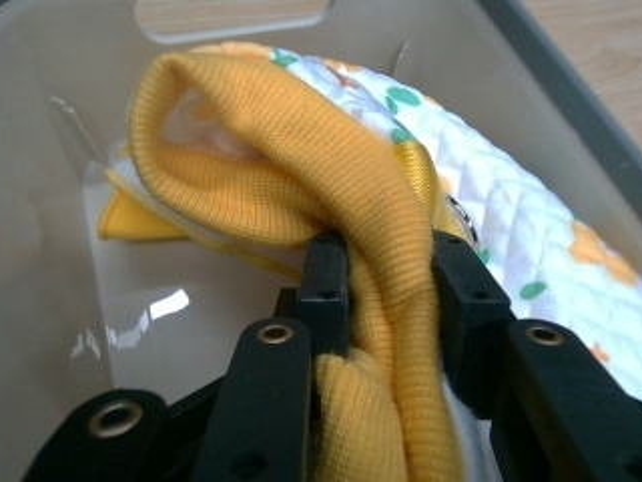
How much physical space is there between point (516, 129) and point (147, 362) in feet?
0.571

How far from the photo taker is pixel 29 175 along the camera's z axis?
152 mm

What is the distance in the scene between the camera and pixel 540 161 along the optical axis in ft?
0.551

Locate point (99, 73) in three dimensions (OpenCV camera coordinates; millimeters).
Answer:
(-89, -68, 179)

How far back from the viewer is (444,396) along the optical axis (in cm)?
7.3

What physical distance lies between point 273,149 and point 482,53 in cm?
13.6

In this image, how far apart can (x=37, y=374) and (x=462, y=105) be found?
19.3 cm

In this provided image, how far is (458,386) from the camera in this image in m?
0.074

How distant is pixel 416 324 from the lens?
0.081 metres

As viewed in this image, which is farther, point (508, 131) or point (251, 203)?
point (508, 131)

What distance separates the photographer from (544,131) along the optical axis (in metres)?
0.162

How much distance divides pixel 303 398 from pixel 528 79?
0.158 meters

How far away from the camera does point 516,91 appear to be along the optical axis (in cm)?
17.0

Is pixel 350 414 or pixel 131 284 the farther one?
pixel 131 284

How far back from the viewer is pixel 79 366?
0.147 metres

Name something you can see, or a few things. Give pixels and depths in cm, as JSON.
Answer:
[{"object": "grey plastic bin", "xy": [7, 231], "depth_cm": 12.4}]

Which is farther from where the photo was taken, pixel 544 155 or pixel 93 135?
pixel 93 135

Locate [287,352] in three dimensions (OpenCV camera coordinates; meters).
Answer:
(-0.005, 0.017, 0.065)
